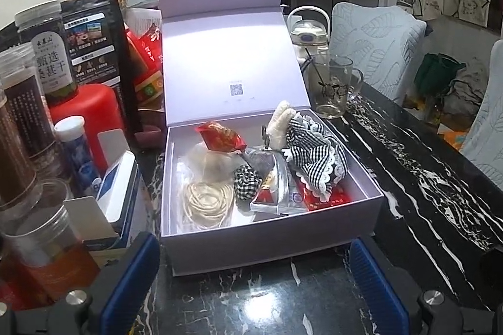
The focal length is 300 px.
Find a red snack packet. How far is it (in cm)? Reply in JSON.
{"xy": [219, 138], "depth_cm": 36.9}
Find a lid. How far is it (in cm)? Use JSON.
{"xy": [224, 33], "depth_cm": 47.9}
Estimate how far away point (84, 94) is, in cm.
30.1
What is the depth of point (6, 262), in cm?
18.1
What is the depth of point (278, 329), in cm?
22.3
